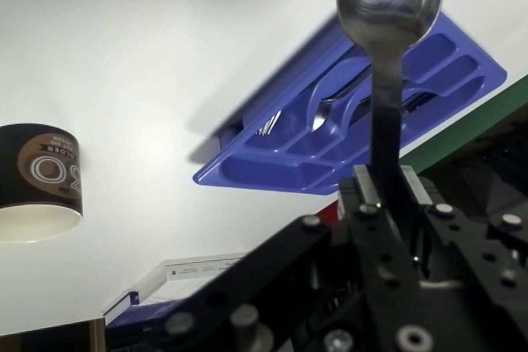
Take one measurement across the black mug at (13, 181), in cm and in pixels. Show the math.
Real span ~ 11.7 cm
Opposite edges: (11, 124), (16, 242)
Apparent span = sqrt((16 - 11)**2 + (242 - 124)**2) = 118 px
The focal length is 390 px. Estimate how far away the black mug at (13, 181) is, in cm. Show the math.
Distance = focal length * real span / apparent span = 390 * 11.7 / 118 = 38.7 cm
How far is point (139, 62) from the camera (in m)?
0.361
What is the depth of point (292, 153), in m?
0.517
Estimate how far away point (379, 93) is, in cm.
15.9
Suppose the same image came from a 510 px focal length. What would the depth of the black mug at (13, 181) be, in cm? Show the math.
Distance = focal length * real span / apparent span = 510 * 11.7 / 118 = 50.6 cm
